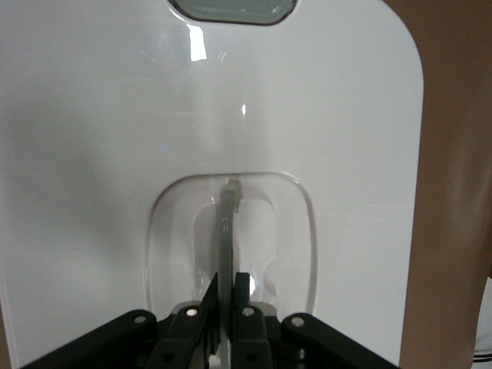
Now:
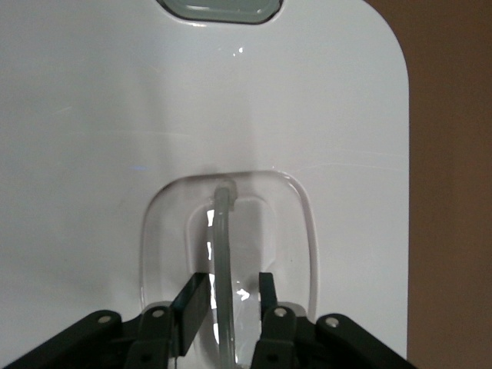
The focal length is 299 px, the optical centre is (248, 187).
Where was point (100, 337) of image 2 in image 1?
on the gripper
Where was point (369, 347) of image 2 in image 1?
on the gripper
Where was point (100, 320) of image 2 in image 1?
on the gripper
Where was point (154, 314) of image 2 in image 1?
on the gripper
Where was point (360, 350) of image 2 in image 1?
on the gripper
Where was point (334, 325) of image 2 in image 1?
on the gripper
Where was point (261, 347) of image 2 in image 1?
on the gripper
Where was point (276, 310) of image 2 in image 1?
on the gripper
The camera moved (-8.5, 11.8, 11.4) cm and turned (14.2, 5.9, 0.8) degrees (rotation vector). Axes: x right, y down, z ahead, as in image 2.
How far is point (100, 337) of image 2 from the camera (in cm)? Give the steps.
Match in image 1: it moves with the camera, so can't triangulate
Depth by eye ≈ 10.2 cm
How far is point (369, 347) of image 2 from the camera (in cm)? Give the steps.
Match in image 1: it moves with the camera, so can't triangulate
Depth by eye ≈ 9.5 cm
